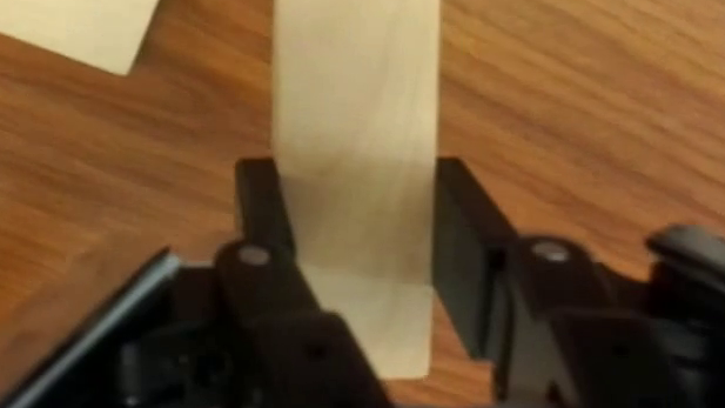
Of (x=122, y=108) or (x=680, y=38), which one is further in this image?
(x=680, y=38)

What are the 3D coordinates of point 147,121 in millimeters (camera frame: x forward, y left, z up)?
(228, 58, 22)

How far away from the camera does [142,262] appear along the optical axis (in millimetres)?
119

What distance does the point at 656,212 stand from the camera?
0.891ft

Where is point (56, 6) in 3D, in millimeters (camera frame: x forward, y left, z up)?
(195, 72, 47)

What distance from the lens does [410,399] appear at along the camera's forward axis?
28.4 centimetres

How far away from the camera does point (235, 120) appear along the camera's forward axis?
0.232 metres

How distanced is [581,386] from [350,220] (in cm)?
7.2

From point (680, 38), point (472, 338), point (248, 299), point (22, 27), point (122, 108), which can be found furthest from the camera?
point (680, 38)

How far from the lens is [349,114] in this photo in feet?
0.530

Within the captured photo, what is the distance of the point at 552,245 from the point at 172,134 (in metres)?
0.125

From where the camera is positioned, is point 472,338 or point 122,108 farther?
point 122,108

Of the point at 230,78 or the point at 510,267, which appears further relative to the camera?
the point at 230,78

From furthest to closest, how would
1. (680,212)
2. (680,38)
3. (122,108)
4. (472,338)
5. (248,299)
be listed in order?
1. (680,212)
2. (680,38)
3. (122,108)
4. (472,338)
5. (248,299)

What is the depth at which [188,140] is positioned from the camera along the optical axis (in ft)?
0.763

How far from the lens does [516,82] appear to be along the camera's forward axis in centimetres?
24.4

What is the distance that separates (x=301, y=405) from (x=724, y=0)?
20.0 centimetres

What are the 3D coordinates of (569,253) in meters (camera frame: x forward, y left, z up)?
(0.136, -0.030, -0.007)

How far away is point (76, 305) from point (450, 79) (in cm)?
15.2

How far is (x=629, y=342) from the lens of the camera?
0.108 metres

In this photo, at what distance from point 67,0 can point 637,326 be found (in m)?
0.146

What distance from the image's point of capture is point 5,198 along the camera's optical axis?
0.229 meters

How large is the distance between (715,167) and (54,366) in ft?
0.721
